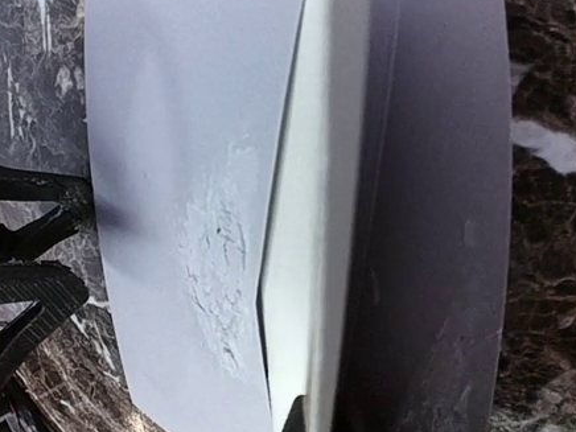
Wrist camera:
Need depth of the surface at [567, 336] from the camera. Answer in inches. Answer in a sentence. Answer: The range from the camera to the surface at [567, 336] is 3.0 inches.
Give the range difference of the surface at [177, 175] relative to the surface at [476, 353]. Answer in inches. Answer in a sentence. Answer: The extra depth of the surface at [177, 175] over the surface at [476, 353] is 1.6 inches.
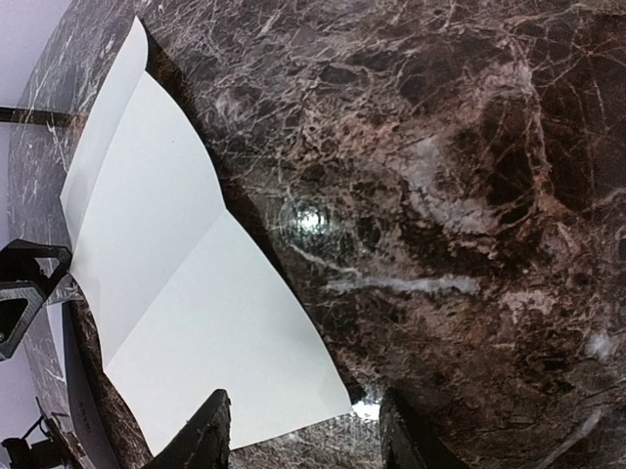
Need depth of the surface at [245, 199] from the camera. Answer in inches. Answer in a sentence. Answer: The range from the camera to the surface at [245, 199] is 4.8 inches.
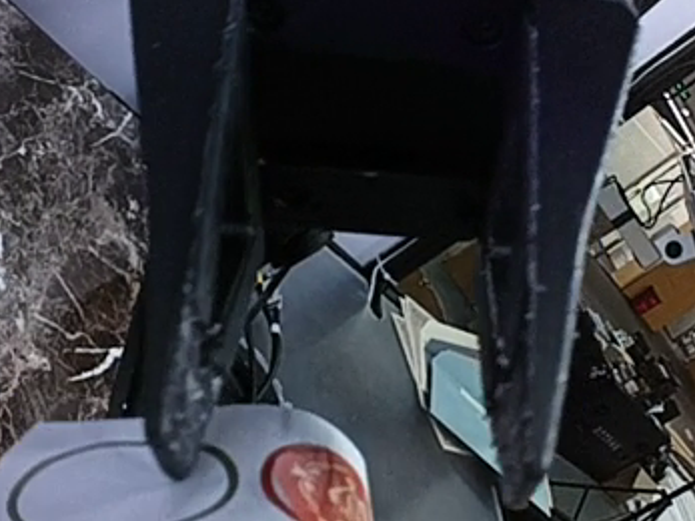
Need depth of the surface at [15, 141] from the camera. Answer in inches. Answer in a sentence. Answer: The range from the camera to the surface at [15, 141] is 18.2 inches.
